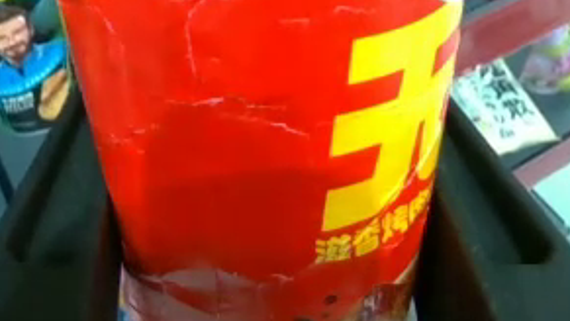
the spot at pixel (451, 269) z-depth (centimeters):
9.2
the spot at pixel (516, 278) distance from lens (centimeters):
8.4
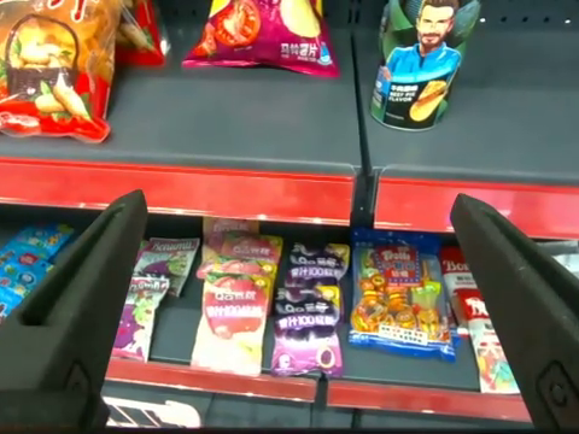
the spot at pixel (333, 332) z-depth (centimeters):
65.4
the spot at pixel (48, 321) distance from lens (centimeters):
7.9
